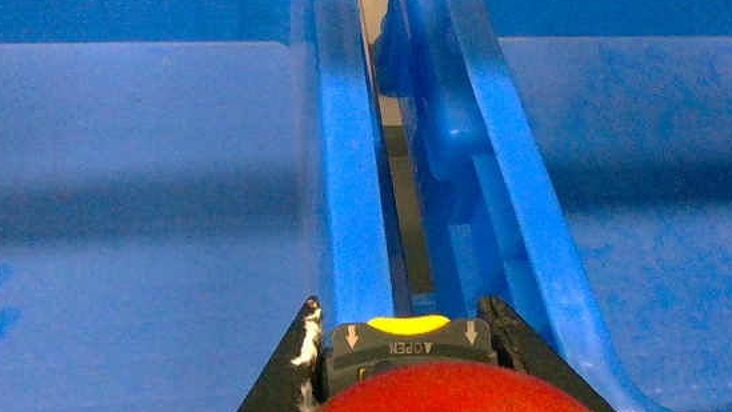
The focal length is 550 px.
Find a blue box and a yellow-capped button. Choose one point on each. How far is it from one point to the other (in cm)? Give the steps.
Blue box: pixel (588, 119), depth ≈ 39.7 cm
Yellow-capped button: pixel (414, 326), depth ≈ 9.0 cm
Gap in the image plane ≈ 18.0 cm
Depth gap = 39.7 − 9.0 = 30.7 cm
Straight-line distance = √(gap in the image plane² + depth gap²) = √(18.0² + 30.7²) = 35.6 cm
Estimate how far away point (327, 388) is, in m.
0.08
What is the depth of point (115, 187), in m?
0.33
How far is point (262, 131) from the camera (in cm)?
36.1
